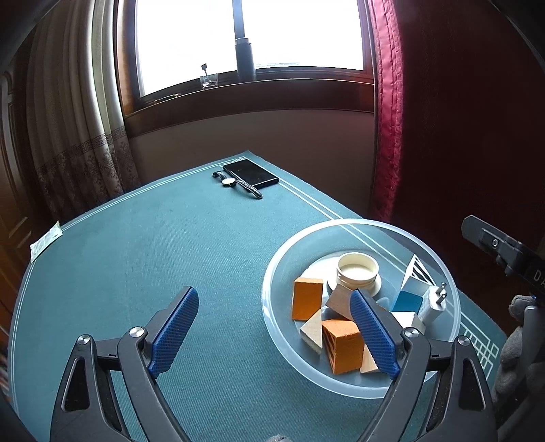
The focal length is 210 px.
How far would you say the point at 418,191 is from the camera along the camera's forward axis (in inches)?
18.28

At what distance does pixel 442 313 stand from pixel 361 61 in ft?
2.967

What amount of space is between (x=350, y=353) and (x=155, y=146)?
3.098ft

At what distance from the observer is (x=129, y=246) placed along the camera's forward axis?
311 mm

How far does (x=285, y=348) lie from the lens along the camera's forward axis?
0.149 m

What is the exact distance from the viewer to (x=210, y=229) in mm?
334

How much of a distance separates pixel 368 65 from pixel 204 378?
1015 millimetres

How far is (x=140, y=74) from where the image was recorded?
0.615 m

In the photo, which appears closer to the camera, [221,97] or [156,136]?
[221,97]

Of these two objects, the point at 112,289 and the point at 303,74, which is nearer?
the point at 112,289

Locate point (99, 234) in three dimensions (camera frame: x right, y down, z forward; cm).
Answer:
(-38.1, 0.8, 34.5)

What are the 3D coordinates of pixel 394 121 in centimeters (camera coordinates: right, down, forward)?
(32.0, -28.9, 42.9)

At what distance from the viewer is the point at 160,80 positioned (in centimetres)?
64.9

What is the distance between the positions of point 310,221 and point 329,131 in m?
0.497

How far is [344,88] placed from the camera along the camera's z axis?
0.568 m

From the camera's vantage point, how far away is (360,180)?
76.6 centimetres

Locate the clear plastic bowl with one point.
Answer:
[357,384]

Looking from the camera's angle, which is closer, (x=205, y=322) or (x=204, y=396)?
(x=204, y=396)
